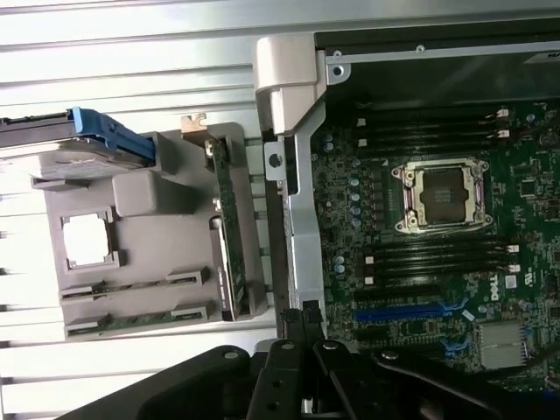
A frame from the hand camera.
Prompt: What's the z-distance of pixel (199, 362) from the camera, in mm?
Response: Pixel (199, 362) sits about 96 mm away.

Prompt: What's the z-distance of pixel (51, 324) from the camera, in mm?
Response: Pixel (51, 324) sits about 375 mm away.

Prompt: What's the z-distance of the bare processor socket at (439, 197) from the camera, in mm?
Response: The bare processor socket at (439, 197) sits about 355 mm away.

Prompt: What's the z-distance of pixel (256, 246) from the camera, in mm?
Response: Pixel (256, 246) sits about 371 mm away.

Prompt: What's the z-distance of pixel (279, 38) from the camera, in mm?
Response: Pixel (279, 38) sits about 204 mm away.

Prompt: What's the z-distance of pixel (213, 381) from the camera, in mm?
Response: Pixel (213, 381) sits about 93 mm away.

